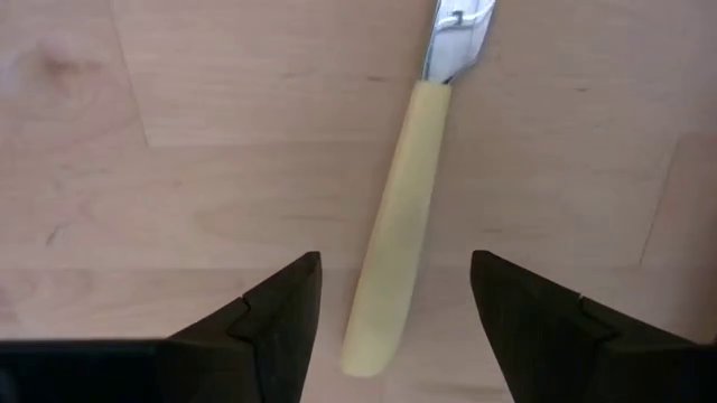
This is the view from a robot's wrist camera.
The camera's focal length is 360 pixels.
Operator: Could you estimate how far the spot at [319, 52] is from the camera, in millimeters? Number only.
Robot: 111
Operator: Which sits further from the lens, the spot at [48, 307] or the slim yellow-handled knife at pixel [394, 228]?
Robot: spot at [48, 307]
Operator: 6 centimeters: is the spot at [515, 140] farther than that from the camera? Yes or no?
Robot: Yes
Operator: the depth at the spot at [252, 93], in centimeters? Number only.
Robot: 11.7
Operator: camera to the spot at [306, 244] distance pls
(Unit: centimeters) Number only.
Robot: 13.9
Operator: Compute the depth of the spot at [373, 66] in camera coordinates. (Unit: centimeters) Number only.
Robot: 11.2
